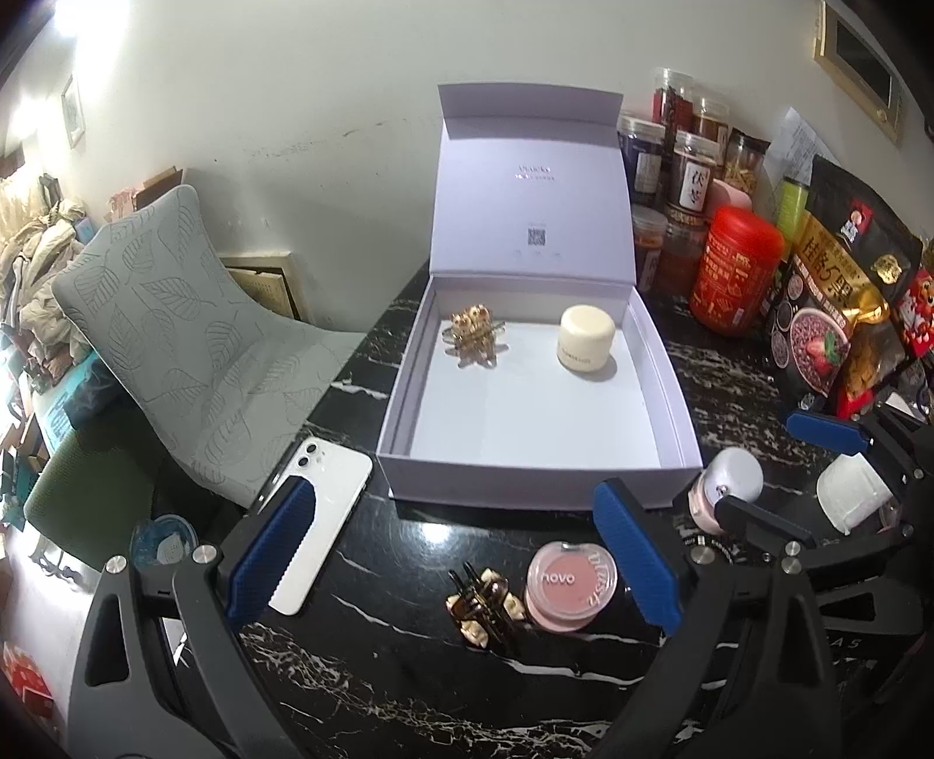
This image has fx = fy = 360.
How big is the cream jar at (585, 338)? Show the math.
Physical size ≈ 6.7 cm
Edges: (580, 373), (591, 305)
Size in pixels = √((591 - 580)² + (373 - 305)²) = 69 px
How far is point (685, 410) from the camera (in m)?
0.232
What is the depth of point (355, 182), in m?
0.619
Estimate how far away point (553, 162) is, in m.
0.358
